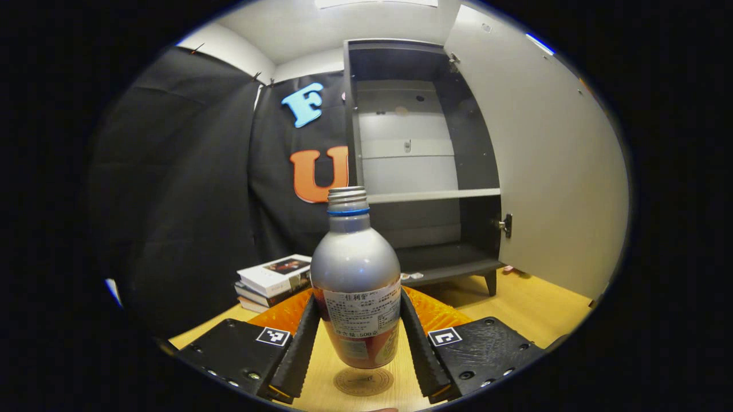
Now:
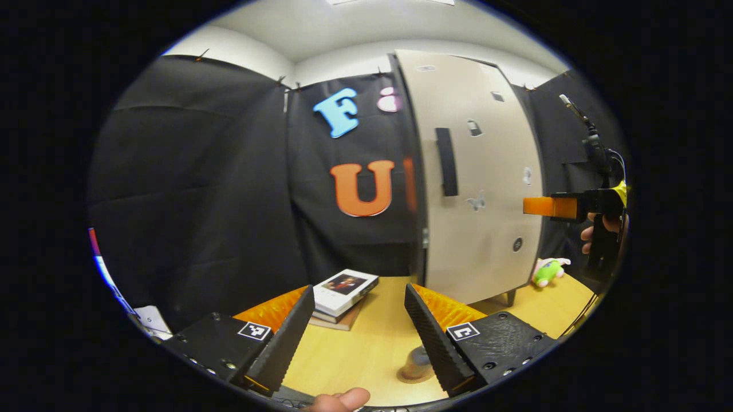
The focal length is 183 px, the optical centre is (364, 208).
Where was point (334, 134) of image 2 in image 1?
[298, 124]
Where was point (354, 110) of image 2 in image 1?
[319, 101]
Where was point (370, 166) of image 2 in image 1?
[329, 152]
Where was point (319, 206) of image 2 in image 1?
[276, 193]
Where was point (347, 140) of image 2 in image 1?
[309, 129]
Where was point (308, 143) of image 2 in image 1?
[272, 132]
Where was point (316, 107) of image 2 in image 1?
[284, 100]
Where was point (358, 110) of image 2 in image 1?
[322, 101]
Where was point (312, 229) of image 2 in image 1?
[268, 217]
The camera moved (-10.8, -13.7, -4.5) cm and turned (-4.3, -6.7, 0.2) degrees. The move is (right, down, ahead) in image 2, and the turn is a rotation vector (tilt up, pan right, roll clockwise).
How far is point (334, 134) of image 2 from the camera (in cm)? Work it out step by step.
In image 1: (298, 124)
Lens distortion: too large to triangulate
Depth by eye: about 88.1 cm
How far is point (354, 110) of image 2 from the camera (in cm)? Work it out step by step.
In image 1: (319, 101)
Lens distortion: too large to triangulate
Depth by eye: about 86.4 cm
